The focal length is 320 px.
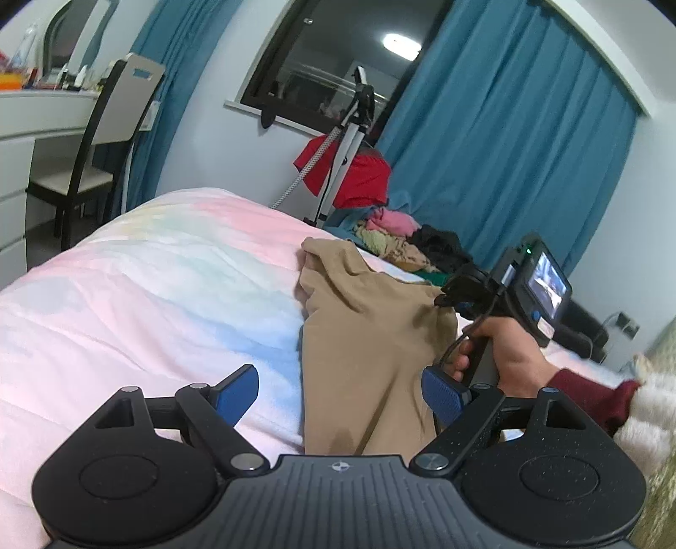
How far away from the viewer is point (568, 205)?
63.99 inches

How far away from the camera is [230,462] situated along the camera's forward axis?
5.8 cm

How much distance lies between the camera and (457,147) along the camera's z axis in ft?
4.873

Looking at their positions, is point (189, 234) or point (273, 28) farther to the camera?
point (273, 28)

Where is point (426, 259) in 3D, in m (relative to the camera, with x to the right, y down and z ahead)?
(0.396, -0.147, 1.401)

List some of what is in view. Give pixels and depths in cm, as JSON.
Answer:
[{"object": "red cloth", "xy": [363, 178], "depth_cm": 127.1}, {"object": "pastel bed cover", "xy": [169, 287], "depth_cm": 27.2}]

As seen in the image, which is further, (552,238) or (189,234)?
(552,238)

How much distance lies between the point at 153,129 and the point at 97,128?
77.3cm

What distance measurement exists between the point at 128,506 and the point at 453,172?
1829 millimetres

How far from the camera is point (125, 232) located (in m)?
0.308

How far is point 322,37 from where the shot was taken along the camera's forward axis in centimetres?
142.9

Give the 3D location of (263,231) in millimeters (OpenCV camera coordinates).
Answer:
(-122, -95, 476)

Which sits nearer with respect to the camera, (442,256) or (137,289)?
(137,289)

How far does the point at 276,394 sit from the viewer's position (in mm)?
229

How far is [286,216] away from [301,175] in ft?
2.471

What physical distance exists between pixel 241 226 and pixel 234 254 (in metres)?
0.092

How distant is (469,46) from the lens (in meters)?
1.200

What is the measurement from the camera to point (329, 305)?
0.355 m
